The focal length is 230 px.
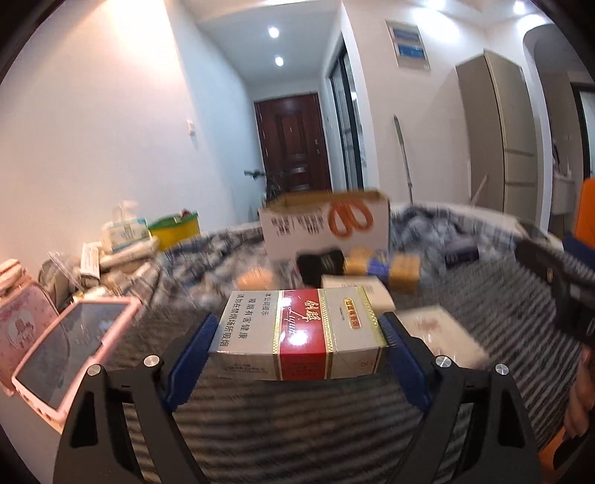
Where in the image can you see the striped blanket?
(298,421)

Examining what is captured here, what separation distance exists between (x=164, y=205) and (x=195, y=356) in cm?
110.0

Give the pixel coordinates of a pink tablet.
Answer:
[71, 354]

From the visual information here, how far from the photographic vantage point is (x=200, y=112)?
4.566 feet

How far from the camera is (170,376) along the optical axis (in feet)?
0.202

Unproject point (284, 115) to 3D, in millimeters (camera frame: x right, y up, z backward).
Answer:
(-246, 2532, -3727)

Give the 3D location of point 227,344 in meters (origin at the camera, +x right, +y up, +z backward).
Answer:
(-0.034, -0.045, -0.101)

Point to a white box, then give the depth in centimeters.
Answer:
[357, 292], 13.3 centimeters

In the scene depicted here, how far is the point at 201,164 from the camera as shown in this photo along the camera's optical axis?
142.6 cm

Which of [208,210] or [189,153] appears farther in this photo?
[208,210]

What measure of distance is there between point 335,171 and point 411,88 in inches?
95.84

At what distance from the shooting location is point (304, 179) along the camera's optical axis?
4208 millimetres

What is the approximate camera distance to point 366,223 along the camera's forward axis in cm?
33.4

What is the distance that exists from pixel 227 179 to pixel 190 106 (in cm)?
81.3

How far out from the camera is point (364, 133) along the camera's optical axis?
66.13 inches

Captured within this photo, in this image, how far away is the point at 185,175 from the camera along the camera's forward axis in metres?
1.194

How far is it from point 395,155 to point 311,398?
1.788 metres

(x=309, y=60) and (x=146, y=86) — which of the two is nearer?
(x=146, y=86)

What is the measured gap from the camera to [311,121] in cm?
377.5

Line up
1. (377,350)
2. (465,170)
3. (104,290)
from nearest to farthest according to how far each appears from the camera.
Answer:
(377,350), (104,290), (465,170)
